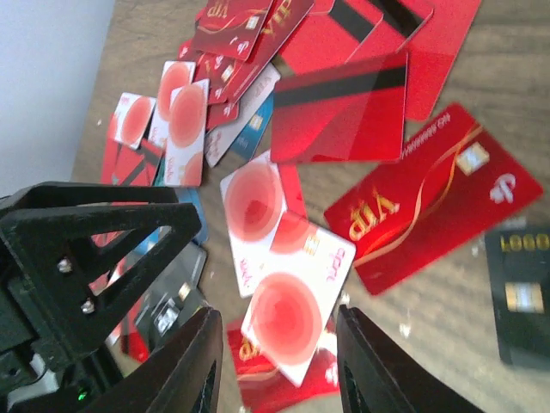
### gripper pushed 6 centimetres where it points... still short of the red credit card seen at (340,114)? True or false?
True

### To aim the TCP right at the red credit card seen at (340,114), is that up or down in the image?
Up

### To line the hand up with the gold-printed red card seen at (229,26), how far left or right, and how far up or down? Round it. Spell it out.
Four centimetres left and nine centimetres up

### Tell me the sideways distance I'd have to cover to line up with the black VIP card seen at (518,253). Round it. Spell it out.
Nine centimetres right

### Is the closest approach of the TCP's axis to the blue card seen at (245,145) within 5 centimetres? True or false?
True

### What's the sideways correction so the jaws line up with the red credit card seen at (340,114)? Round it. Spell it out.
Three centimetres right

### The gold-printed red card seen at (229,26) — how far ahead of the fingertips along the approach axis? Round it. Spell it out.
Twenty-one centimetres

